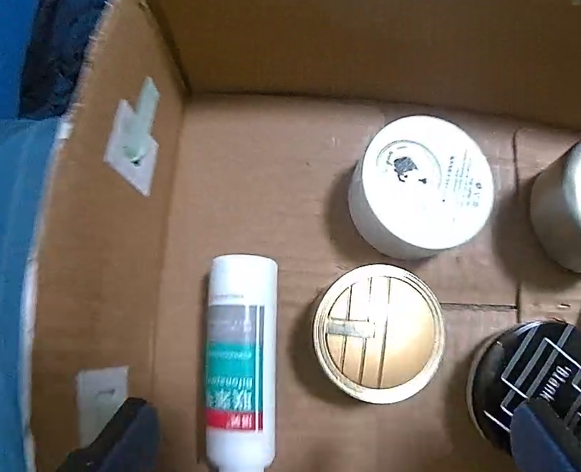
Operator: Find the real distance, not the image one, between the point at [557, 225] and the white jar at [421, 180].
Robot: 3.0 inches
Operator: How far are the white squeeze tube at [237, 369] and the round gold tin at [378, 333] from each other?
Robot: 2.5 inches
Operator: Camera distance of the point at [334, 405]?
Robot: 8.0 inches
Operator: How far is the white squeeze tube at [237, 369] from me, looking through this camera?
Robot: 7.1 inches
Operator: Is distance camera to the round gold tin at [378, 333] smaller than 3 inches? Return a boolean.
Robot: False
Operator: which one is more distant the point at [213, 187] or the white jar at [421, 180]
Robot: The point at [213, 187]
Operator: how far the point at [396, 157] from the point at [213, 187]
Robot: 3.9 inches
